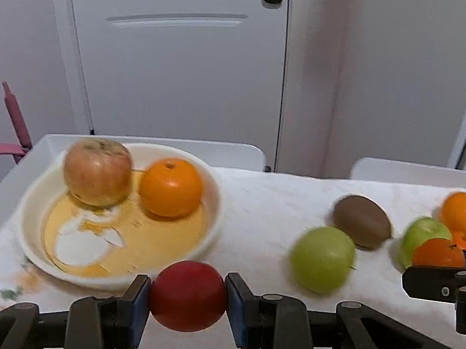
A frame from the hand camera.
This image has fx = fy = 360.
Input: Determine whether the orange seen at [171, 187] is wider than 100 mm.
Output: No
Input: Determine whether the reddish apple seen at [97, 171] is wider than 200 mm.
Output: No
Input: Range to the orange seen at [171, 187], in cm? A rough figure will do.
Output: 33 cm
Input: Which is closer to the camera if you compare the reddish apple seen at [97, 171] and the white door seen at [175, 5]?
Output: The reddish apple
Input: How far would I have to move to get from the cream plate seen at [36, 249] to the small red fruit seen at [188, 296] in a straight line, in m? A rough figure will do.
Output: 0.22 m
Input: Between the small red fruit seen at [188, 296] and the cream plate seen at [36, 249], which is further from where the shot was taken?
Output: The cream plate
